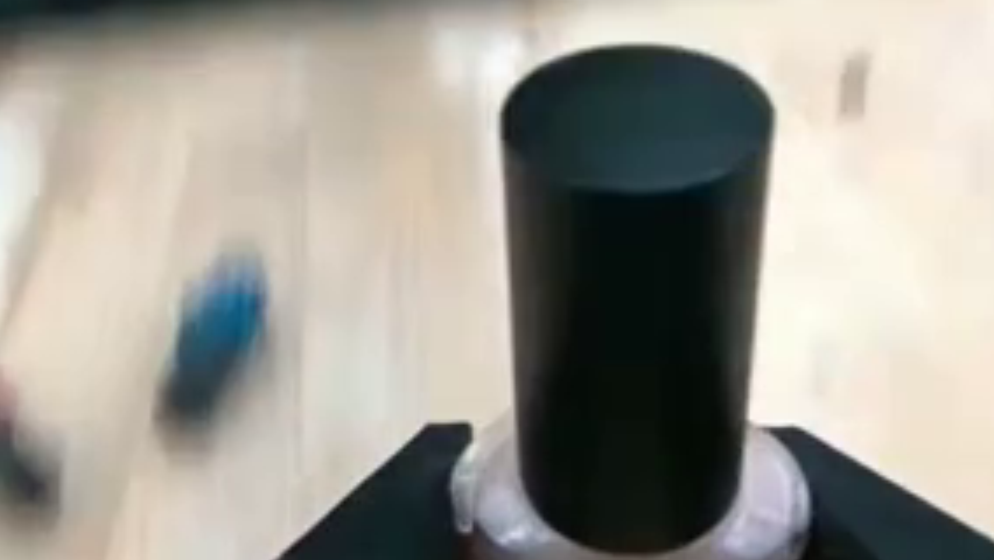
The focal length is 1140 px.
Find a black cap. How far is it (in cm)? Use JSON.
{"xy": [638, 124], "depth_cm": 7.0}
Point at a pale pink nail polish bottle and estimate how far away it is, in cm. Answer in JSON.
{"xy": [631, 498], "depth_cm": 7.8}
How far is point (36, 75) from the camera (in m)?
0.517
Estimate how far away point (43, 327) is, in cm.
36.0
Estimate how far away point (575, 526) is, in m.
0.081
